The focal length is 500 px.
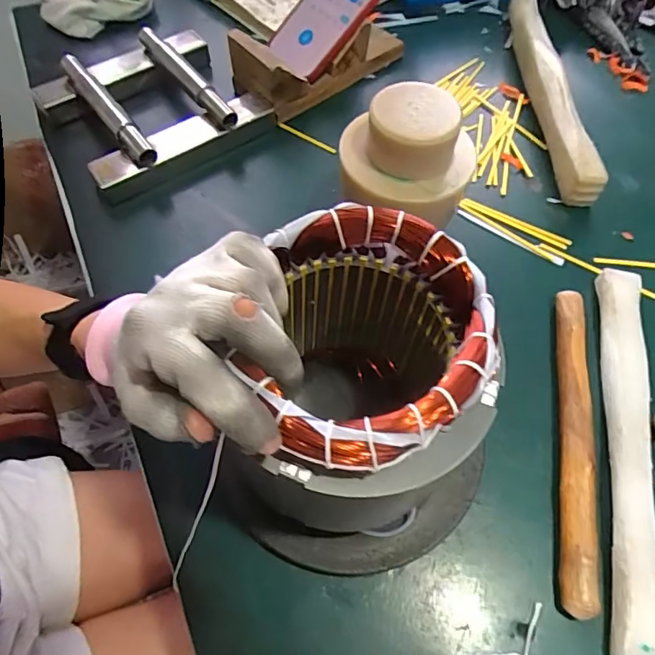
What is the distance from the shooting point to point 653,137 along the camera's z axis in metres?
0.57

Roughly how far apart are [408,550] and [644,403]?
21.1 centimetres

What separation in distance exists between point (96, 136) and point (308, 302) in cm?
35.8

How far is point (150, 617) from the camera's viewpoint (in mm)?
514

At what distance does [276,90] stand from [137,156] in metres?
0.16

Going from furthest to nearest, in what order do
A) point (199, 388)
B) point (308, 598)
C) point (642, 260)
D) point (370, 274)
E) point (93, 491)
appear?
point (93, 491) → point (642, 260) → point (308, 598) → point (370, 274) → point (199, 388)

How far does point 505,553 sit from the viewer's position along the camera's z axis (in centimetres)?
35.2

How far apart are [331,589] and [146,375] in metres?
0.20

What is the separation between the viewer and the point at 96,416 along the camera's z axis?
109.7cm

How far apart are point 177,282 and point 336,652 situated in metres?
0.25

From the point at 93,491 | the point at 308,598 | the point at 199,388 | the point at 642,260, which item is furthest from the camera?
the point at 93,491

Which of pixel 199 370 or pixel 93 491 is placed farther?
pixel 93 491

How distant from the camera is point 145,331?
0.706 feet

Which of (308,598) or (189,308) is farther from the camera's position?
(308,598)

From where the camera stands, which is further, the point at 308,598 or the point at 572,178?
the point at 572,178

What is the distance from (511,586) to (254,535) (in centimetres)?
17.7

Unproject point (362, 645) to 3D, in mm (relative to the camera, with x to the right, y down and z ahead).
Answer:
(22, 202, 323)

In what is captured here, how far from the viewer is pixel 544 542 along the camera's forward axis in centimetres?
35.4

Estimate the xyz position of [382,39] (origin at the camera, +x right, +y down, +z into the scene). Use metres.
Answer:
(0.066, -0.345, 0.601)

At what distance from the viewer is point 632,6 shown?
2.083 feet

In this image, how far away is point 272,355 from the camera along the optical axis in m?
0.22

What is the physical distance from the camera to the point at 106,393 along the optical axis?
3.561 ft

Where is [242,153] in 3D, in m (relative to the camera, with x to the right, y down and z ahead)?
(-0.090, -0.185, 0.533)
